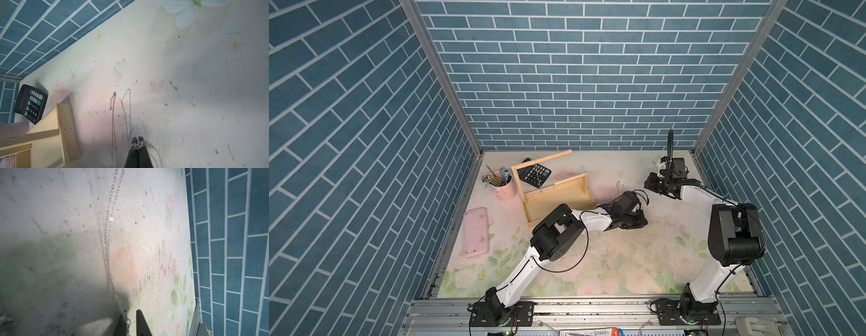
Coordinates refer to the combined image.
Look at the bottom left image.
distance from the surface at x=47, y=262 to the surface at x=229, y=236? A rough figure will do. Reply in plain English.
In the real scene, the surface at x=47, y=262 and the surface at x=229, y=236 are separated by 44 centimeters, point to point.
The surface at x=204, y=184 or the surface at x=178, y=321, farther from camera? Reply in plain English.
Looking at the surface at x=204, y=184 and the surface at x=178, y=321, the one further back is the surface at x=204, y=184.
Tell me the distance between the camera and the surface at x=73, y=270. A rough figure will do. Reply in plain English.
The surface at x=73, y=270 sits 6 centimeters from the camera.
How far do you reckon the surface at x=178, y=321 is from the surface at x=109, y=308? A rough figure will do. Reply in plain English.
The distance from the surface at x=178, y=321 to the surface at x=109, y=308 is 22 centimeters.
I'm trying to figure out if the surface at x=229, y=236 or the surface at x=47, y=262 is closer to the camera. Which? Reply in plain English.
Between the surface at x=229, y=236 and the surface at x=47, y=262, the one that comes first in depth is the surface at x=47, y=262.
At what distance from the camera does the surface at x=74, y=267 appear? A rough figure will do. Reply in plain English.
In this image, the depth of the surface at x=74, y=267 is roughly 6 centimeters.
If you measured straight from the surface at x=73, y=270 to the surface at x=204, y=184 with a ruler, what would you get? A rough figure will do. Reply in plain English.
Straight-line distance, the surface at x=73, y=270 to the surface at x=204, y=184: 41 centimeters.
